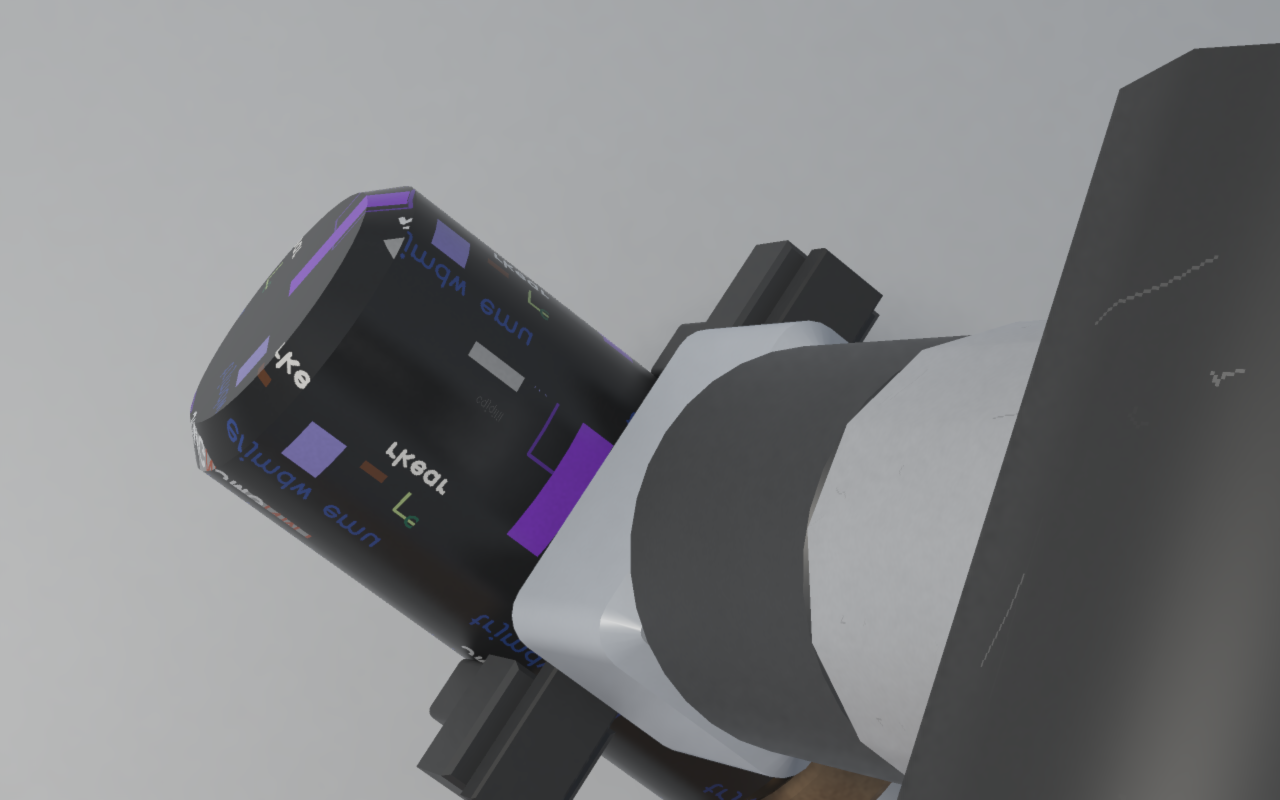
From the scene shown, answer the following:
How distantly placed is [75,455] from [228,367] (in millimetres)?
168

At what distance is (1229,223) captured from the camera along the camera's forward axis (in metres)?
0.259

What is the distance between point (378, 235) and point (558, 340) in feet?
0.120

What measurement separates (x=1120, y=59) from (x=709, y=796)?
0.816ft

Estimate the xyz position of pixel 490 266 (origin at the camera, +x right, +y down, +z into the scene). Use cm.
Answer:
(-2.6, -2.3, 46.3)

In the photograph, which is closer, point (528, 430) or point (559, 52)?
point (528, 430)

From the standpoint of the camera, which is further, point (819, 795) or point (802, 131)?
point (802, 131)

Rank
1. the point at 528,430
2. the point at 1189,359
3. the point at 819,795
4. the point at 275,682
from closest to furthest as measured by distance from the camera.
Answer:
the point at 1189,359
the point at 528,430
the point at 819,795
the point at 275,682

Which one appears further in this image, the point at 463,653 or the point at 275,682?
the point at 275,682

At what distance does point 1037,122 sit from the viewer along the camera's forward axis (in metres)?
0.645

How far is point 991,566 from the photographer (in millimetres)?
272

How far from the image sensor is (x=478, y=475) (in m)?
0.450

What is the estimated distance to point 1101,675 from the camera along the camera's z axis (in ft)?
0.818

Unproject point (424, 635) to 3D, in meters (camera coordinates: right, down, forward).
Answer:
(-0.050, 0.055, 0.619)

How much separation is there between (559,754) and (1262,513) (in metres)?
0.207

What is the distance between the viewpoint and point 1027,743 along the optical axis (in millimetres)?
253

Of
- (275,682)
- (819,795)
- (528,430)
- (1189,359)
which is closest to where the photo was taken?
(1189,359)

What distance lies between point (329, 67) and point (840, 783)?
247mm

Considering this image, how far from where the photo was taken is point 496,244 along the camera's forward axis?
2.088 feet

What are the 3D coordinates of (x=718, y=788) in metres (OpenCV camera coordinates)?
(0.014, 0.070, 0.481)

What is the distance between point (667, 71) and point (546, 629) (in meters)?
0.260

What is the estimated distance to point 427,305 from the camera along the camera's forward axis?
44.7 cm

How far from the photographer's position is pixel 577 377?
18.15 inches
